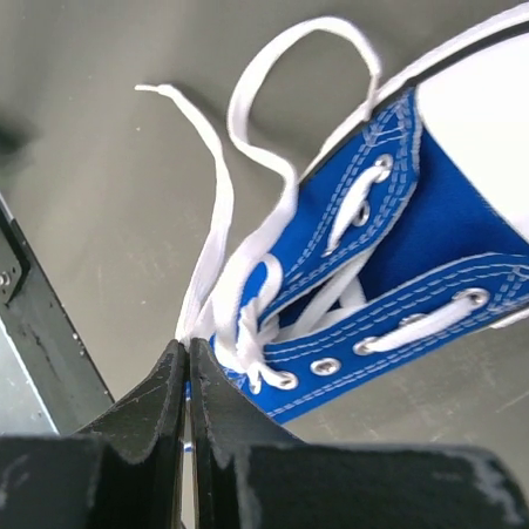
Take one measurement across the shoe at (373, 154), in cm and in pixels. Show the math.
True span ≈ 13.3 cm
Endpoints: (353, 25), (405, 362)
Apparent span = √((405 - 353)² + (362 - 25)²) = 341 px
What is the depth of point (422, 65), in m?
0.14
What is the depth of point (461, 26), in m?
0.16
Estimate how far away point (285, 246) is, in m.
0.20
